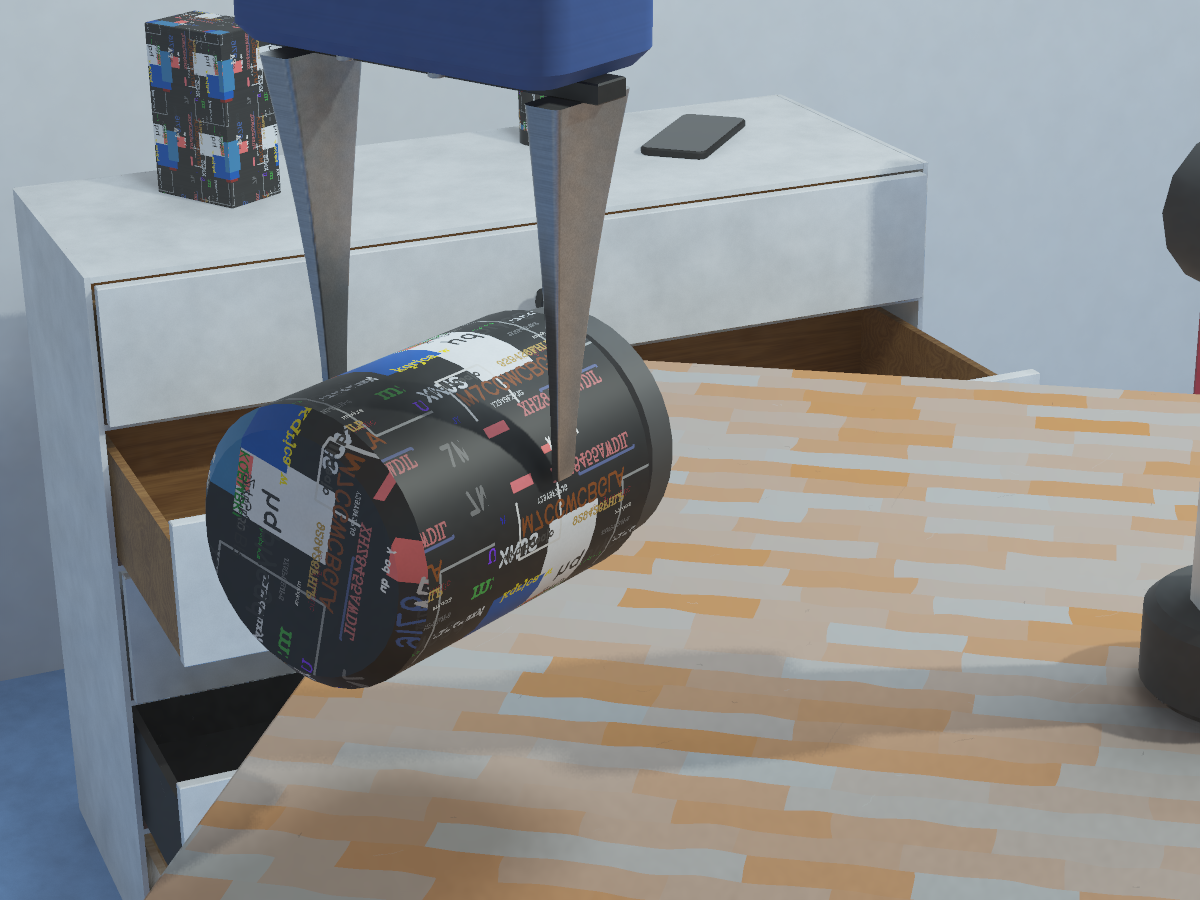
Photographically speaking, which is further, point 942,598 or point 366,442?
point 942,598

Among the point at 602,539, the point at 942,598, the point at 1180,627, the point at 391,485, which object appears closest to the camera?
the point at 391,485

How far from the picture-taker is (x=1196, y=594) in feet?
2.876

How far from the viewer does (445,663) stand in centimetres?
92.2

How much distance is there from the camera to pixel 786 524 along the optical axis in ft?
3.404

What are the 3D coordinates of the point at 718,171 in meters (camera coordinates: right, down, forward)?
(0.112, -0.263, 2.312)

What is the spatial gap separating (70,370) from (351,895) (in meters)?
1.460

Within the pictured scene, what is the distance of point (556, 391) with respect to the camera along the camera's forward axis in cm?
71.1

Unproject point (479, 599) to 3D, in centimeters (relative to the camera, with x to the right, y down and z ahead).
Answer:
(-3.5, 4.4, 71.3)

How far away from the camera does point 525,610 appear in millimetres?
963

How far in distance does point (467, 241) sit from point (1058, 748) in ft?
4.450

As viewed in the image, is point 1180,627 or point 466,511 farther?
point 1180,627

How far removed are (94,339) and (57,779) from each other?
71.6cm

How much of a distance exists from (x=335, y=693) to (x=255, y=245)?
1.258m

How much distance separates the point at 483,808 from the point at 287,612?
0.137 m

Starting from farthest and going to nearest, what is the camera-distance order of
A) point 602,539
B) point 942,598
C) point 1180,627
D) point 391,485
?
point 942,598 → point 1180,627 → point 602,539 → point 391,485

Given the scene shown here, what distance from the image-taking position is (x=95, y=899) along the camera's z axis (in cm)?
237.8

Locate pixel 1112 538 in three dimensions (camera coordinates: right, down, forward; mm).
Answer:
(213, 37, 1019)

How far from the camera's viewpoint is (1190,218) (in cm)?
83.3

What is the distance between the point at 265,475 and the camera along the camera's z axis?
2.316 ft

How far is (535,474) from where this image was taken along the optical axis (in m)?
0.723

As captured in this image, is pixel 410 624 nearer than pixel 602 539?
Yes

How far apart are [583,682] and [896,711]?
11.6 centimetres
